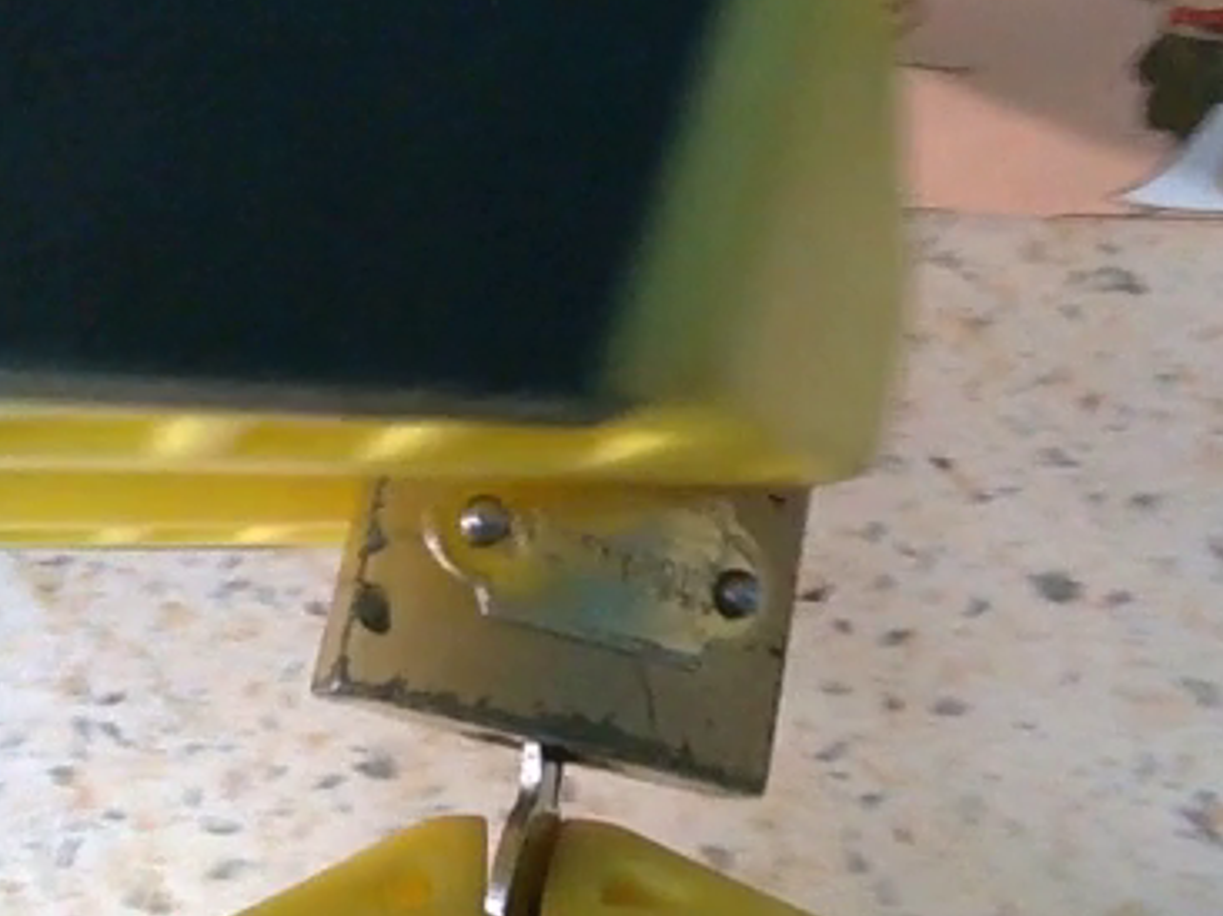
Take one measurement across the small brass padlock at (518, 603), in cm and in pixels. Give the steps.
Real span ≈ 2.9 cm
Opposite edges: (338, 576), (787, 645)
Span in the image = sqrt((787 - 338)^2 + (645 - 576)^2) = 454 px
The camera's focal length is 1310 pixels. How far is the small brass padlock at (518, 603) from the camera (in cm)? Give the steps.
Distance = focal length * real span / span in the image = 1310 * 2.9 / 454 = 8.4 cm
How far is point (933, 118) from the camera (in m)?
0.139
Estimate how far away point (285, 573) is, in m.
0.154
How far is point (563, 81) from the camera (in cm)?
5.3
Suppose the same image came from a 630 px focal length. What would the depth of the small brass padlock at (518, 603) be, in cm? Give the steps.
Distance = focal length * real span / span in the image = 630 * 2.9 / 454 = 4.0 cm
